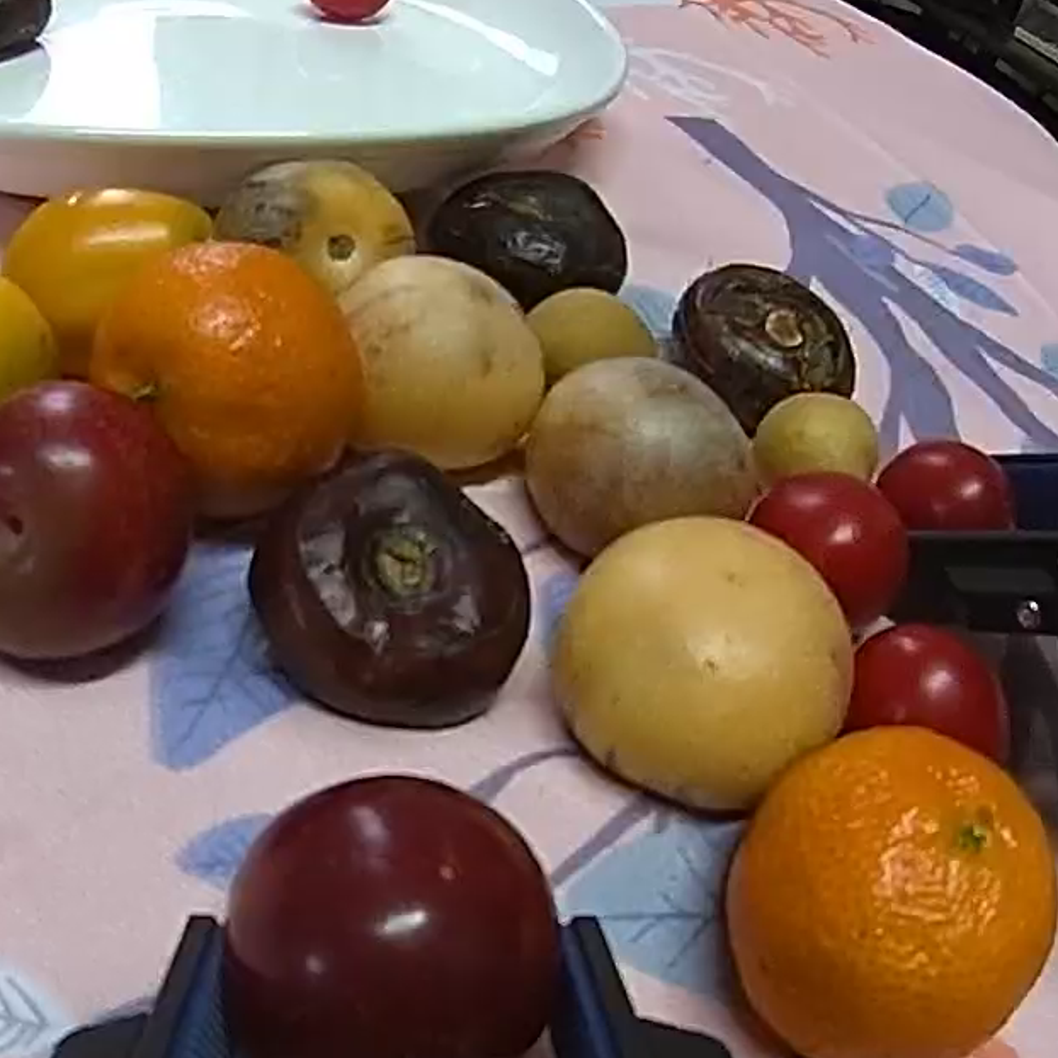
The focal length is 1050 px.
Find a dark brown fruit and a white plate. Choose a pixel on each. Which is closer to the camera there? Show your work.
Dark brown fruit: at (392, 597), depth ≈ 14.8 cm
White plate: at (184, 67), depth ≈ 27.6 cm
Depths: 14.8 < 27.6
Answer: dark brown fruit
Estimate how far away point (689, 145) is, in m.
0.309
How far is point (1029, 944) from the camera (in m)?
0.108
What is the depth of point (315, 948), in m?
0.101
